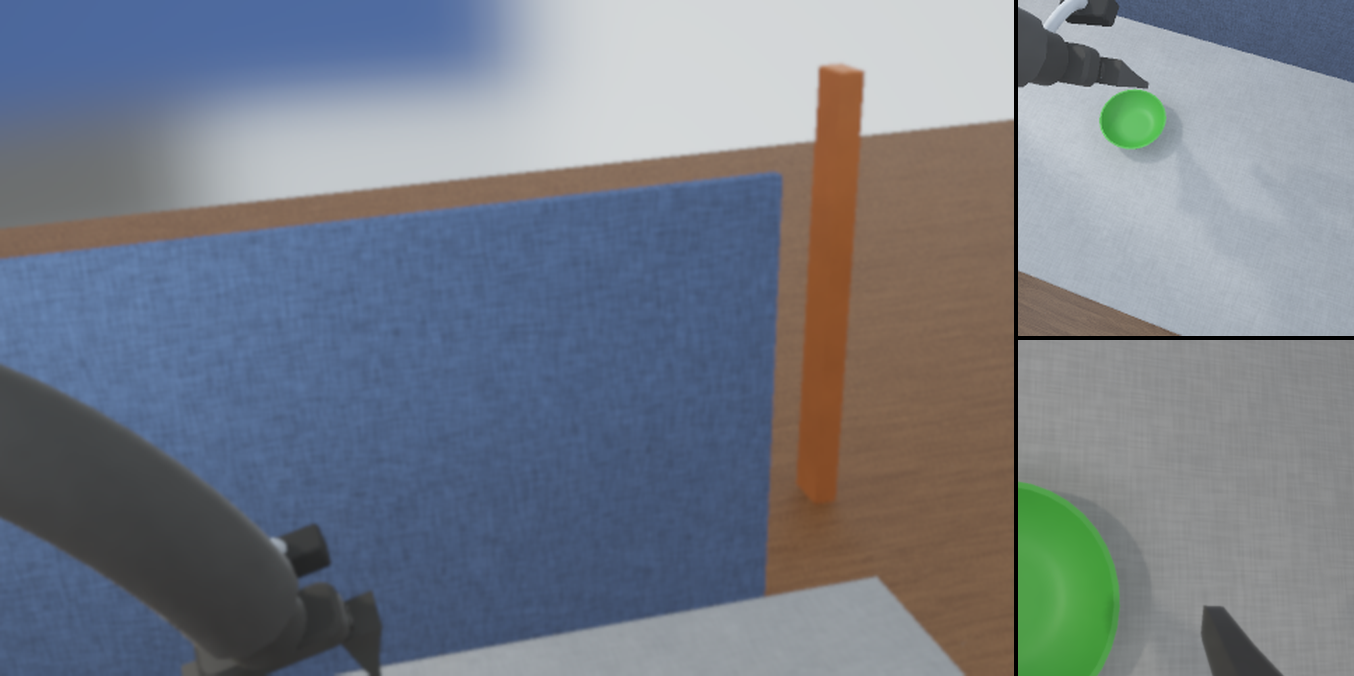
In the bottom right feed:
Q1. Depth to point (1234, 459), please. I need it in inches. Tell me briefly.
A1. In this image, the depth of point (1234, 459) is roughly 12.2 in.

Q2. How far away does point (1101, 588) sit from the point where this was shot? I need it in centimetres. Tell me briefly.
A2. In camera coordinates, point (1101, 588) has a depth of 23.8 cm.

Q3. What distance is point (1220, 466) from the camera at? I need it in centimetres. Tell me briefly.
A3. Point (1220, 466) is at a depth of 30.4 cm.

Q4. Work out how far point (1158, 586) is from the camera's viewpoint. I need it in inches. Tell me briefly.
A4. Measured from the camera, point (1158, 586) is 10.9 in away.

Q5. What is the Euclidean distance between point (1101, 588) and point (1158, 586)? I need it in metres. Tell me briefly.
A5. Point (1101, 588) and point (1158, 586) are 0.046 m apart.

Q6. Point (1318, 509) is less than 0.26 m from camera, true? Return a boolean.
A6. False

